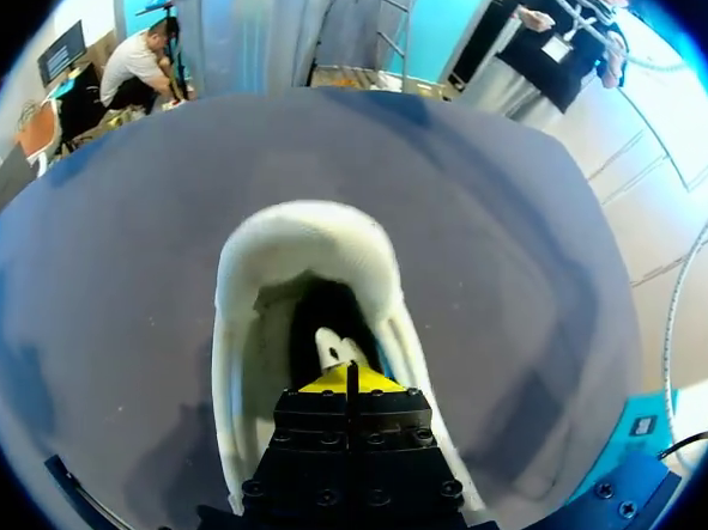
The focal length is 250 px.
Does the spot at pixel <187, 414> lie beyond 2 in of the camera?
yes

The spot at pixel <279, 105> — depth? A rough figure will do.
Depth: 24 cm.

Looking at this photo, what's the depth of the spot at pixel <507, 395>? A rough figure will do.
About 17 cm.

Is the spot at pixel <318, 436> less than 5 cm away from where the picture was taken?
no

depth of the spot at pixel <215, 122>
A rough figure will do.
Depth: 21 cm.

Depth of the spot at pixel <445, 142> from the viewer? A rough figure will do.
That's 27 cm.

